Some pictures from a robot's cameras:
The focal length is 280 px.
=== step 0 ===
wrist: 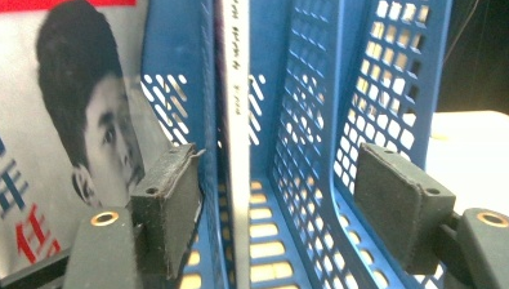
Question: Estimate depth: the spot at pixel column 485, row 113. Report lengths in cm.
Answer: 63.5

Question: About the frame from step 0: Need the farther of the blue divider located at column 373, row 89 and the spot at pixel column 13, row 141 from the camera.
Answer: blue divider located at column 373, row 89

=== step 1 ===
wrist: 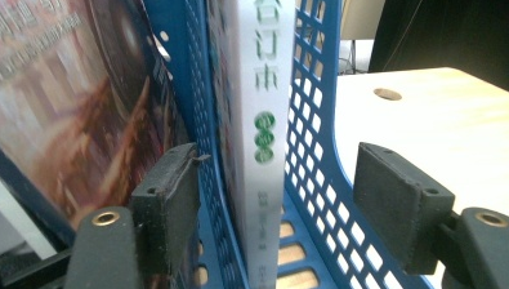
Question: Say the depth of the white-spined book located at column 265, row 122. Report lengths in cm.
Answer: 9.4

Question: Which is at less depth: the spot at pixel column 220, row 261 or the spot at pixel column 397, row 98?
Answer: spot at pixel column 220, row 261

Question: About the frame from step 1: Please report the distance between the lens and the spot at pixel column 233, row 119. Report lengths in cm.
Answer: 10.1

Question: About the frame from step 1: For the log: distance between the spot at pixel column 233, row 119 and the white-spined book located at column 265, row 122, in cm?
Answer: 1.4

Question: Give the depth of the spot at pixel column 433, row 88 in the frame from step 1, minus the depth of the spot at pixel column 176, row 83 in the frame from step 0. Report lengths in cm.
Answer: 25.9

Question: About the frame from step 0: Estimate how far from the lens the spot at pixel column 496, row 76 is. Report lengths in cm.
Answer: 138.9

